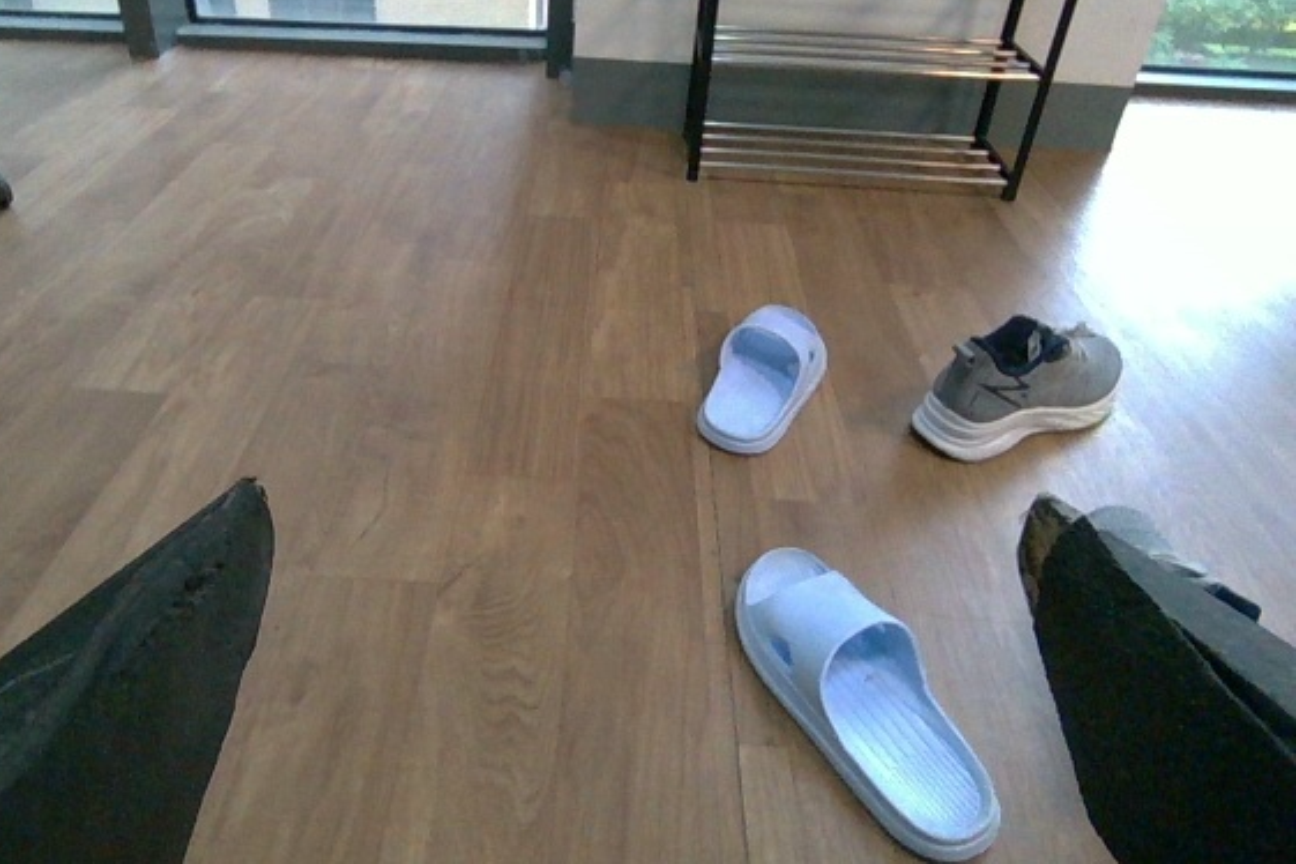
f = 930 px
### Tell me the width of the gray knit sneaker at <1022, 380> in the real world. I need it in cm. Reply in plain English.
The span of the gray knit sneaker at <1022, 380> from edge to edge is 10.2 centimeters.

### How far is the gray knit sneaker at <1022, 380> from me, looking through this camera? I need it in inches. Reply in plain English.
From the lens, the gray knit sneaker at <1022, 380> is about 34.2 inches away.

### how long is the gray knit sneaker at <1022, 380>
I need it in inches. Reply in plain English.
From one end to the other, the gray knit sneaker at <1022, 380> is roughly 8.7 inches.

